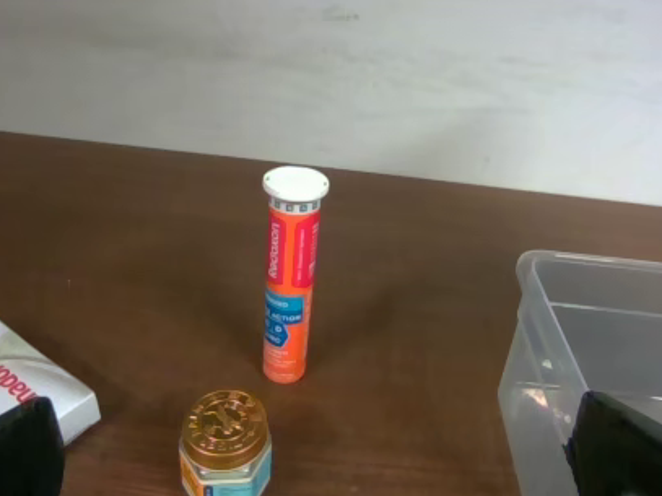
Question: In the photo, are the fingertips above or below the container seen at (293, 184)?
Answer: below

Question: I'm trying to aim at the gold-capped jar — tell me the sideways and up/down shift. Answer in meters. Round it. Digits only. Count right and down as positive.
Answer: -0.04, 0.11

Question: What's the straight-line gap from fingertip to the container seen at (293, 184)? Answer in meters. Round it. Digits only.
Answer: 0.19

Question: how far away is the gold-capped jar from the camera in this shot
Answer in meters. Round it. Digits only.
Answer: 0.24

